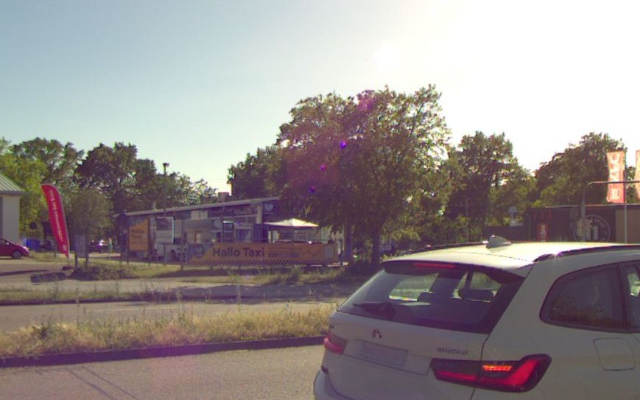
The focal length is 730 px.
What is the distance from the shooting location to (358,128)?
32989 mm

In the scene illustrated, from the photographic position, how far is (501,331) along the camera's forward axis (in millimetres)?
3454

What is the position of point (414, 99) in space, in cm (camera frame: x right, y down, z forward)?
(431, -444, 3396)

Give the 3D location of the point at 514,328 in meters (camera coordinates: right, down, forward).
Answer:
(0.92, 0.58, 3.48)

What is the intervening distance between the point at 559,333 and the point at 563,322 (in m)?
0.06

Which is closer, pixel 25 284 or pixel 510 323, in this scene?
pixel 510 323

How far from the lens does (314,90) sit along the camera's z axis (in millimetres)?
31457

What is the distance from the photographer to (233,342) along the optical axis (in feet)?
30.9

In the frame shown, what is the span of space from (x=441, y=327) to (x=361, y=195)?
29.0m

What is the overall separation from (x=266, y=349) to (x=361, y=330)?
546 cm

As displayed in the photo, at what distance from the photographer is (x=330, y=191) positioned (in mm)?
31283

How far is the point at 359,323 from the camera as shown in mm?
3955

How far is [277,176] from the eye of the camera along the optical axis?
32296 mm

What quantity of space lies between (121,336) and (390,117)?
27.1m

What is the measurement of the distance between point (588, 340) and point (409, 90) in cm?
3140

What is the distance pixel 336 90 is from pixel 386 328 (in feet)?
102

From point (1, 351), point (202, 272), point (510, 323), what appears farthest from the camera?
point (202, 272)

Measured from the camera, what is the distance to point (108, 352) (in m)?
8.48

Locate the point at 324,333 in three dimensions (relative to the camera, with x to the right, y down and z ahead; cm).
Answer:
(2, 75, 424)

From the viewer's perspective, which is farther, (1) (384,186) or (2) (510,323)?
(1) (384,186)

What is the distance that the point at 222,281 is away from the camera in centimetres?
2715

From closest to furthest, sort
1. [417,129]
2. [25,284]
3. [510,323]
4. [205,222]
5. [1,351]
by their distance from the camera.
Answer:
[510,323] < [1,351] < [25,284] < [417,129] < [205,222]

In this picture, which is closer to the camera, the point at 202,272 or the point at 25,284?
the point at 25,284
